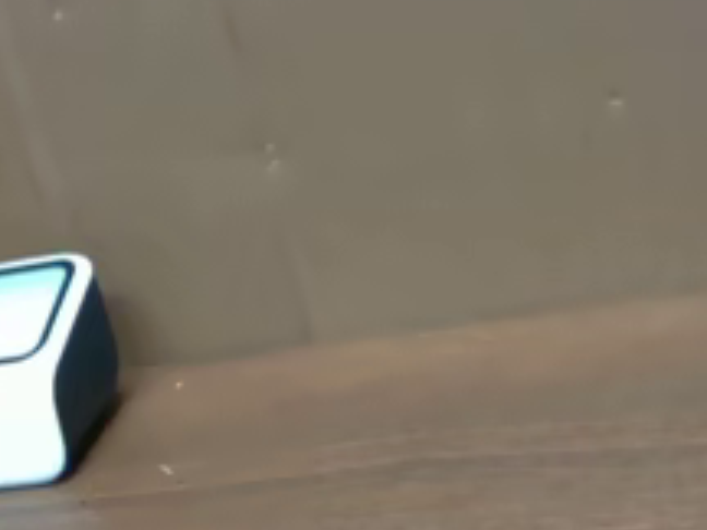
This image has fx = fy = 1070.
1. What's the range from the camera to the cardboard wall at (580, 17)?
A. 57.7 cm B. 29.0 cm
A.
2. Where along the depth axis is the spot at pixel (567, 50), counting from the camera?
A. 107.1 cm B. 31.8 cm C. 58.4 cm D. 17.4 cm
C.
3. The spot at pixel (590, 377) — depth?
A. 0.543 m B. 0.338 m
A.
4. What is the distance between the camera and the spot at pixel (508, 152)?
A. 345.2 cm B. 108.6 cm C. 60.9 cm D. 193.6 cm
C.
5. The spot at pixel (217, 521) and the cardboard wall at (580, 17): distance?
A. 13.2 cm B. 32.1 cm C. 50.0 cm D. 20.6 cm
B.
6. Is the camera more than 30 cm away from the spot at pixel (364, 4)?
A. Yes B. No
A.
